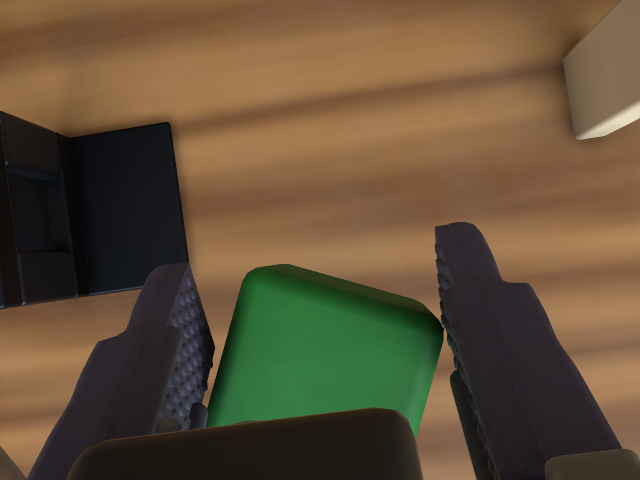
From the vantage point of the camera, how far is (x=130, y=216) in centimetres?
30.0

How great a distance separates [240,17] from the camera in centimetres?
30.2

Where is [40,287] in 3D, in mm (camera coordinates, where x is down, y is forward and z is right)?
(20, 255, -117)

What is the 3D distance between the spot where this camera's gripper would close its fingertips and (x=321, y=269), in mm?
138

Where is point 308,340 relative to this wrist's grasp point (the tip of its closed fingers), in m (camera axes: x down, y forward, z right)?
(0.010, -0.016, -0.002)

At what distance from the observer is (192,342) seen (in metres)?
0.144

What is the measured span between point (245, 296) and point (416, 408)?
0.155 ft

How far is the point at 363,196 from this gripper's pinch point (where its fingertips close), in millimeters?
142

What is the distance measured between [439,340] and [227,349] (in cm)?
5.0

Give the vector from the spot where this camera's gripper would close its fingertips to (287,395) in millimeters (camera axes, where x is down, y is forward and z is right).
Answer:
(23, -16, -7)

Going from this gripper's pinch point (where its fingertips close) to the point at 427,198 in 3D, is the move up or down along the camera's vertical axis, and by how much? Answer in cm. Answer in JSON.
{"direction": "up", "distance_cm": 3.3}

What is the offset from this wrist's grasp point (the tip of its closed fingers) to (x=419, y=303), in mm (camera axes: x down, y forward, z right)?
(5, 13, 28)

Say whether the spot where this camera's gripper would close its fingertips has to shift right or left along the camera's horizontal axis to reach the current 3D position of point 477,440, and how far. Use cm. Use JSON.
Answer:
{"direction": "right", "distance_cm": 3.1}

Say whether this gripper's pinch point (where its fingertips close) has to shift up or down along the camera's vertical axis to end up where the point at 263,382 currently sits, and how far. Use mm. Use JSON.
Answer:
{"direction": "down", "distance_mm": 20}

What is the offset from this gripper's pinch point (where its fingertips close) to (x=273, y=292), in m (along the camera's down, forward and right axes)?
(-0.001, -0.016, -0.011)

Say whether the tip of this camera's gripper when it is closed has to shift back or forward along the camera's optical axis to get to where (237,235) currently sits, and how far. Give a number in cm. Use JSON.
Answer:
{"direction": "forward", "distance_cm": 14.1}

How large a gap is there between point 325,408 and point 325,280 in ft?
0.110

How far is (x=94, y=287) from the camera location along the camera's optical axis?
301 millimetres

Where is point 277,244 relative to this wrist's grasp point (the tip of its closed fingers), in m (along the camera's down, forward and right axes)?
(-0.011, 0.140, -0.020)

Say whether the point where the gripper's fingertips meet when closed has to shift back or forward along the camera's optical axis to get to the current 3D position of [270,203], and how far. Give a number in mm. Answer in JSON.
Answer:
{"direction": "forward", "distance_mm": 140}
